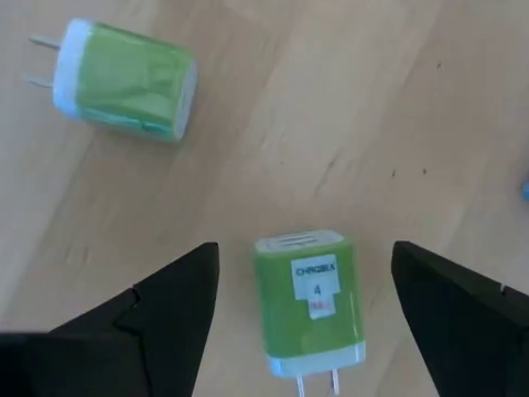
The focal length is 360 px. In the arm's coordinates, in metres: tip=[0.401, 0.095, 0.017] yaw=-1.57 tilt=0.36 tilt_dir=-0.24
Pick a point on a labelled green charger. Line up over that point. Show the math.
Labelled green charger: pixel (309, 303)
Going straight down, the gripper lands at: (310, 256)
Error right in the picture ≈ -0.001 m
Error up in the picture ≈ -0.015 m
Picture right, in the arm's axes = (cos(yaw), sin(yaw)) = (cos(-1.57), sin(-1.57)) = (0.001, -1.000)
Picture up, in the arm's axes = (-sin(yaw), cos(yaw)) = (1.000, 0.001)
Move = error right × picture right + error up × picture up = -0.001 × (0.001, -1.000) + (-0.015) × (1.000, 0.001) = (-0.015, 0.001) m
Goal = tip + move = (0.401, 0.095) + (-0.015, 0.001) = (0.386, 0.096) m
Distance to move = √((-0.015)² + 0.001²) = 0.015 m
Lined up already (within 0.02 m)? 0.015 < 0.02, so yes
